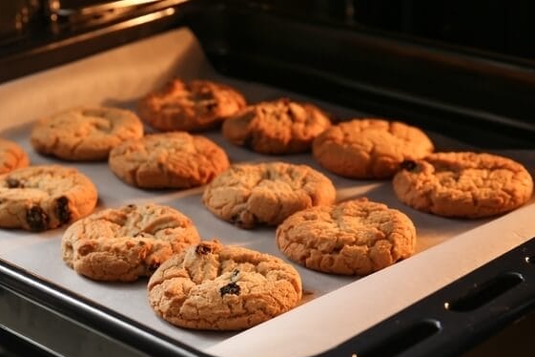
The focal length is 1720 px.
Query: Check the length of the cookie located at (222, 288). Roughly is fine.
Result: Approximately 84 millimeters.
